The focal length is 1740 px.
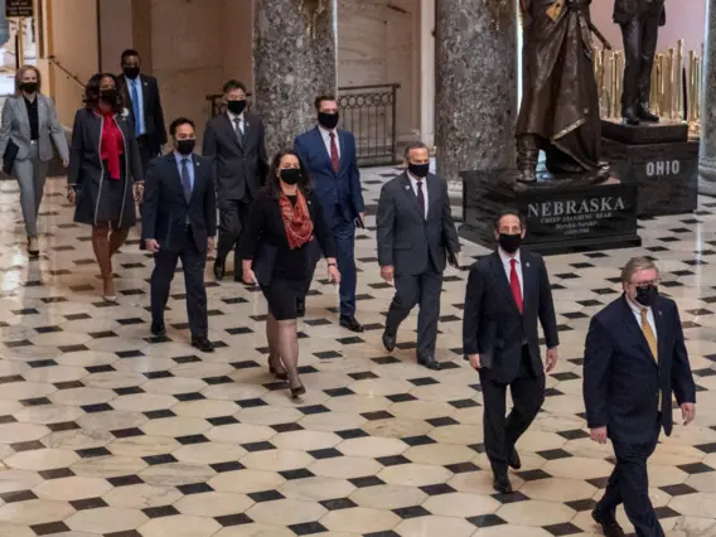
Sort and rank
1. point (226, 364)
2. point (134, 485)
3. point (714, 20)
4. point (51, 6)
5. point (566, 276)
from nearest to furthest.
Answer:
1. point (134, 485)
2. point (226, 364)
3. point (566, 276)
4. point (714, 20)
5. point (51, 6)

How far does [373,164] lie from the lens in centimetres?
1839

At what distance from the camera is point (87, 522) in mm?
8642

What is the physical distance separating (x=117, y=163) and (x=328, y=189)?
170cm

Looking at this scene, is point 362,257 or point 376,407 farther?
point 362,257

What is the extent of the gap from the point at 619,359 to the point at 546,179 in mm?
6761

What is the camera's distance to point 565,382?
35.8 ft

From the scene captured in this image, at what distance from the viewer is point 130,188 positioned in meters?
12.7

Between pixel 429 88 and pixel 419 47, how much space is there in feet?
1.52

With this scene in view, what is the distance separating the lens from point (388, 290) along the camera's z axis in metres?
13.2

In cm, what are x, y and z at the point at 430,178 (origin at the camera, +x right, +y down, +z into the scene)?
(46, -57, 1093)

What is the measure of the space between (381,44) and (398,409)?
348 inches

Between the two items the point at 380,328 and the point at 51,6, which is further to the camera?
the point at 51,6

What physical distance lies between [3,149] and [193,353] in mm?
3139

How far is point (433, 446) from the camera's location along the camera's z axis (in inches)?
384

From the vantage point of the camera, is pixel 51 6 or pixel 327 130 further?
pixel 51 6

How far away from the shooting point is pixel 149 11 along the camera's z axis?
18.0 metres

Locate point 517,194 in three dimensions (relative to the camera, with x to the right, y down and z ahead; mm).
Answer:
(1314, -608, 14304)

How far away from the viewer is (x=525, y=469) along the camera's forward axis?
369 inches

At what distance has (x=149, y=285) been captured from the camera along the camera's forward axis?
13.4 metres

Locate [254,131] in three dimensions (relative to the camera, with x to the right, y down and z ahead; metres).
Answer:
(-0.78, -1.03, 13.04)

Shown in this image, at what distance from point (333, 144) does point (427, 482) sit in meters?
3.46

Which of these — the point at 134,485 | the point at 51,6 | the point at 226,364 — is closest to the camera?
the point at 134,485
